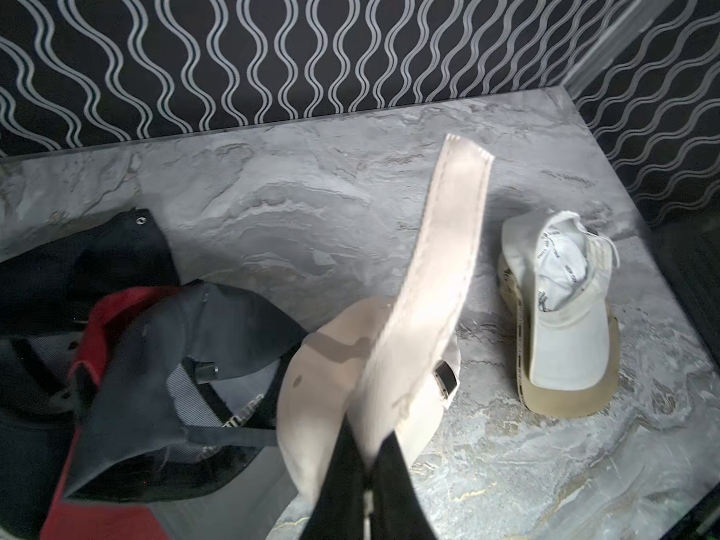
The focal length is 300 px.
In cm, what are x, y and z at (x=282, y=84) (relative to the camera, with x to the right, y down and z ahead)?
(-11.4, -25.7, 43.8)

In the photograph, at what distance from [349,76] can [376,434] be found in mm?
502

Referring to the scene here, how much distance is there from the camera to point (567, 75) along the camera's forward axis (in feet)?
2.15

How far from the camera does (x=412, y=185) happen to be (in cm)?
48.8

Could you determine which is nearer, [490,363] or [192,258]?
[192,258]

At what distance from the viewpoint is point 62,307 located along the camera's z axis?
292 millimetres

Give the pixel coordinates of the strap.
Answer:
(449, 224)

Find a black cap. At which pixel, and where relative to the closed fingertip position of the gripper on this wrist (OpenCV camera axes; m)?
(61, 262), offset (-0.297, -0.053, 0.211)

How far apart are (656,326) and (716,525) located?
25.9cm

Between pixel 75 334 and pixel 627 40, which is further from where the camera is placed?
pixel 627 40

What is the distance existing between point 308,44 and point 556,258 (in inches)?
18.61

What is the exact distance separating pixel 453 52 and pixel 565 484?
626 millimetres

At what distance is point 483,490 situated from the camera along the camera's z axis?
382mm

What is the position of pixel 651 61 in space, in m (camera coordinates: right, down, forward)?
(0.567, -0.377, 0.547)

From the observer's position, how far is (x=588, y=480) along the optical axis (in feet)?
1.35

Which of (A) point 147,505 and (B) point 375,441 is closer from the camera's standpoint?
(B) point 375,441

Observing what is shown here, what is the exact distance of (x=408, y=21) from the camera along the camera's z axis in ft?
1.35

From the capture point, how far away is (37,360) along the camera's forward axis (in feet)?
1.06

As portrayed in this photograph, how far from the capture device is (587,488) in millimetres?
408
